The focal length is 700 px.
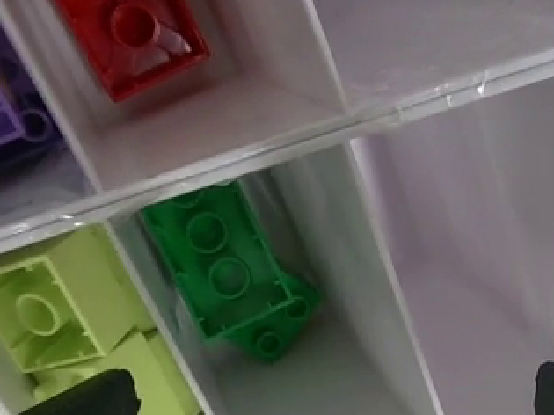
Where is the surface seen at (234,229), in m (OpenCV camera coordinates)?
(-0.013, 0.007, 0.223)

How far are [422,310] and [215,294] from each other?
72mm

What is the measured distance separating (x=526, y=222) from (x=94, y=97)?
12.7 cm

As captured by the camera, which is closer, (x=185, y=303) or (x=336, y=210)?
(x=336, y=210)

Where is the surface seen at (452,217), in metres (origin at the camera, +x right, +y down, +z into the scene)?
(0.057, 0.003, 0.224)

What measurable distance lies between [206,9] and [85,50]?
0.118ft

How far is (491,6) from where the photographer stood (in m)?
0.150

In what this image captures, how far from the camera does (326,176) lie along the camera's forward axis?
16.3 centimetres

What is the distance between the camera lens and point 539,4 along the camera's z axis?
0.134 meters

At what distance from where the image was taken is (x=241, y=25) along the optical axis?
0.187m

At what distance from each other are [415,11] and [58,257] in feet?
0.363

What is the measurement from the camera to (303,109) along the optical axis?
0.146 metres

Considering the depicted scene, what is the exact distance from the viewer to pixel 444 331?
0.726 ft

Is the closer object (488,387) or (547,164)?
(547,164)

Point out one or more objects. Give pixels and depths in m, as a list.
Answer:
- small dark green brick (224, 271): 0.224 m

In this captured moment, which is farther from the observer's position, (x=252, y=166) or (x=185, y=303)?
(x=185, y=303)

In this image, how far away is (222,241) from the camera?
220 millimetres

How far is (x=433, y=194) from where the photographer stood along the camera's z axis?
23.3 centimetres
